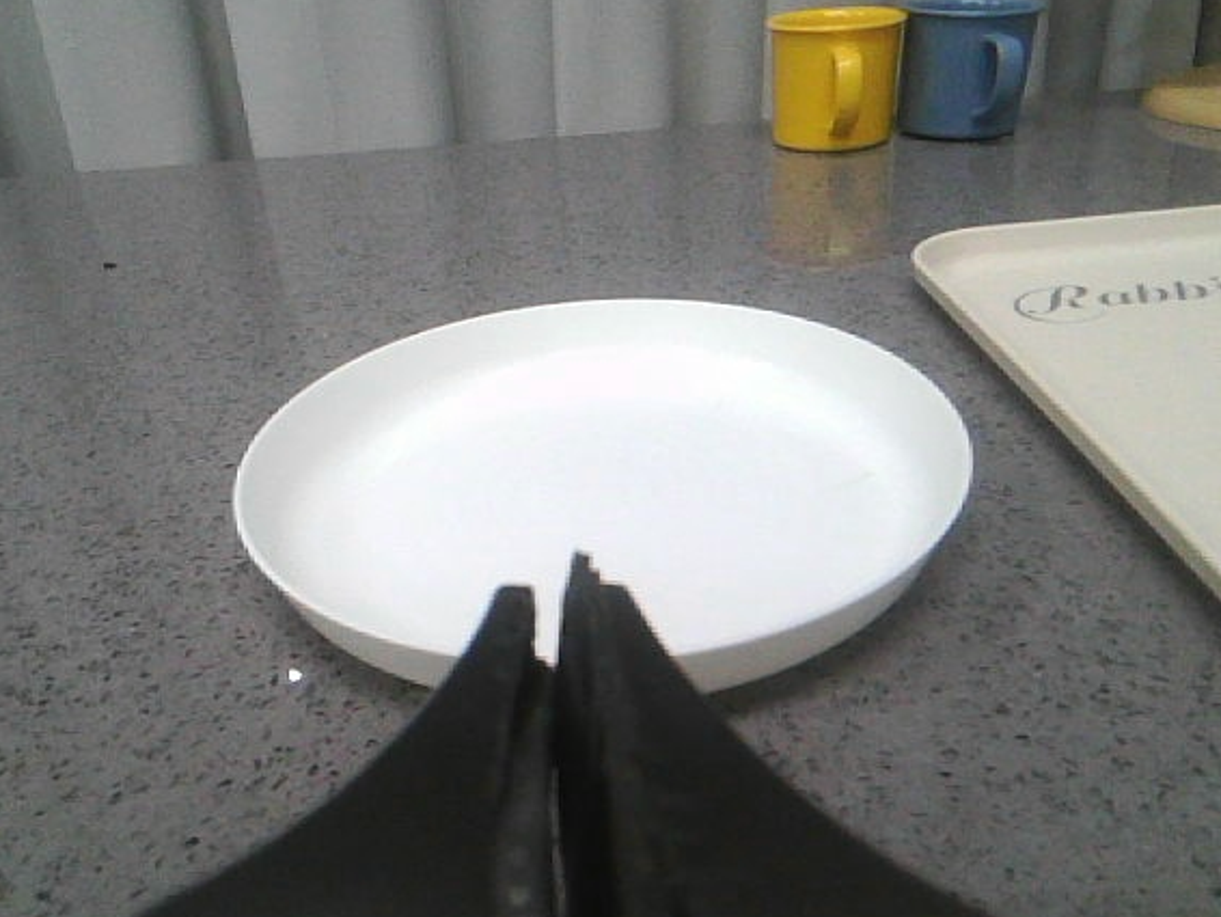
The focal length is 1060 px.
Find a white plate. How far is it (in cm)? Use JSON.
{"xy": [753, 467], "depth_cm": 29.3}
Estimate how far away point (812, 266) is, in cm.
44.0
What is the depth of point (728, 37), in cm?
68.0
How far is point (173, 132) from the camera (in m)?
0.69
